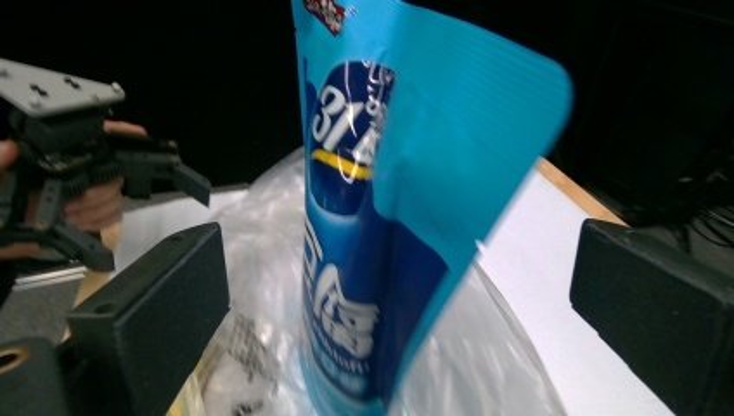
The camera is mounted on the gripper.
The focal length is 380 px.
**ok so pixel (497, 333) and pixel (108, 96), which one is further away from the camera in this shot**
pixel (108, 96)

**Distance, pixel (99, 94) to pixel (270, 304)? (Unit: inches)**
8.1

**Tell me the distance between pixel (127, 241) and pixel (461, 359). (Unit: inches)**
13.2

